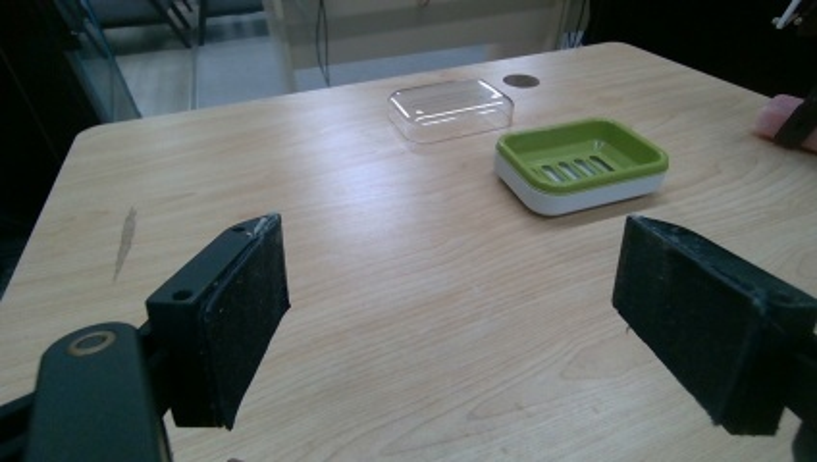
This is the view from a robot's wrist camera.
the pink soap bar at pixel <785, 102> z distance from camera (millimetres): 426
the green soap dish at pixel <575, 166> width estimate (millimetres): 135
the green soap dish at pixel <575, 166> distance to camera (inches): 15.3
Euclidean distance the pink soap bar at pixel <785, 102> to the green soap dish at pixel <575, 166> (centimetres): 24.6
